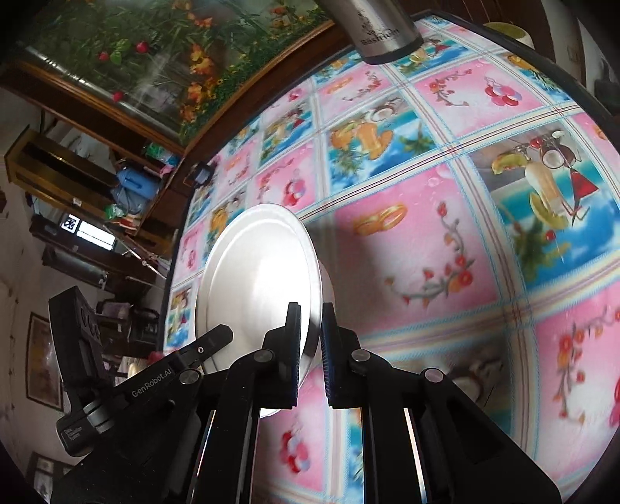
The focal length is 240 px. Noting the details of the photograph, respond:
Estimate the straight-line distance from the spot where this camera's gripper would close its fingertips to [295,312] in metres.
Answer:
0.021

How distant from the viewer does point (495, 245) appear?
0.132 meters

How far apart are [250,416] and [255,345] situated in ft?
0.462

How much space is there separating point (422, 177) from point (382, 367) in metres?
0.177

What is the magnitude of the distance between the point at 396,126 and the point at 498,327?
8.90 inches

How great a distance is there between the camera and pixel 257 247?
0.657 feet

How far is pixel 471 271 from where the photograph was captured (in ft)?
0.456

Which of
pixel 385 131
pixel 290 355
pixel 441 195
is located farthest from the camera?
pixel 385 131

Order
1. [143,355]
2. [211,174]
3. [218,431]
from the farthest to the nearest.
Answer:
[143,355] → [211,174] → [218,431]

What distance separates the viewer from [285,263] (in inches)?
7.33

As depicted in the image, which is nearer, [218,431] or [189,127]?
[218,431]

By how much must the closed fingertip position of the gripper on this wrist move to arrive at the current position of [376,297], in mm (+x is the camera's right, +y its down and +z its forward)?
(54, -2, 54)

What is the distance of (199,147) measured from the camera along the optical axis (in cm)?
127.4

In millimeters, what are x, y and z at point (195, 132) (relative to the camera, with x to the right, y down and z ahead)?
(-685, -741, 1218)

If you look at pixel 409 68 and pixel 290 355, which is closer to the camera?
pixel 290 355

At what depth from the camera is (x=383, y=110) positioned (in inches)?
9.94

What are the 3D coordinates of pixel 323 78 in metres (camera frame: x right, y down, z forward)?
(0.034, -0.354, 0.390)

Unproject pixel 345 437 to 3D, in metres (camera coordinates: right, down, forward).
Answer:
(0.030, 0.145, 0.147)

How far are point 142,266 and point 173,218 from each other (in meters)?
2.304

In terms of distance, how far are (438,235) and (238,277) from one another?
0.568ft

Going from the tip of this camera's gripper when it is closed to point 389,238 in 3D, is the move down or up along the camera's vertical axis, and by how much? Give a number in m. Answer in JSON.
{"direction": "up", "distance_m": 0.049}

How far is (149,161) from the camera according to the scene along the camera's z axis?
130.2cm

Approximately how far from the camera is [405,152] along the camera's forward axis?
0.210 metres

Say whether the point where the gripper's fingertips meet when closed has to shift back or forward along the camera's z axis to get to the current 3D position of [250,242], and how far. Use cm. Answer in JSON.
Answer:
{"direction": "forward", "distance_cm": 7.1}

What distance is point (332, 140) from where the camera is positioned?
0.294m

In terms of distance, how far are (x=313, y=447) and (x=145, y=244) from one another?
98.39 inches
